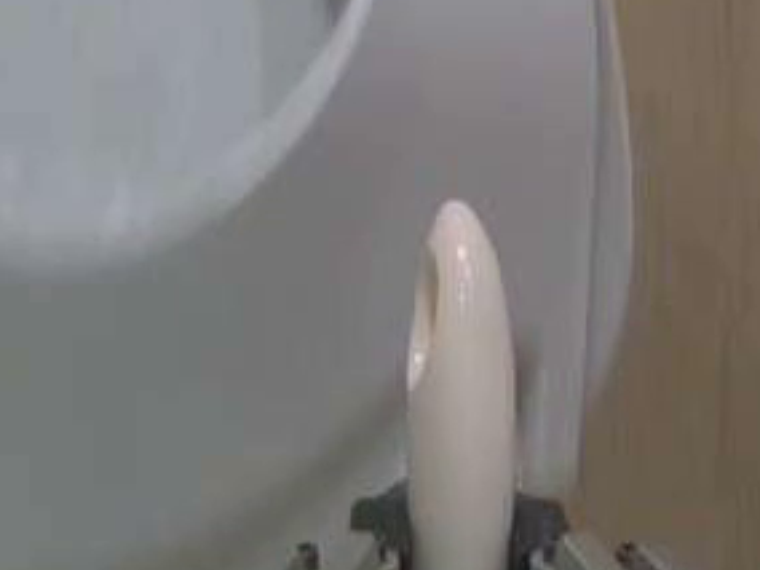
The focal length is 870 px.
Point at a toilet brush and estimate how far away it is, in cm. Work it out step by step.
Pixel: (461, 402)
Opposite edges: (408, 413), (515, 413)
Size in pixels = 515 - 408 = 107 px
Physical size ≈ 2.2 cm
Depth = focal length × physical size / size in pixels = 870 × 2.2 / 107 = 17.9 cm
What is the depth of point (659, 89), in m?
0.659
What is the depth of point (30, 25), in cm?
26.3
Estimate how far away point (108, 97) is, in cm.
27.1
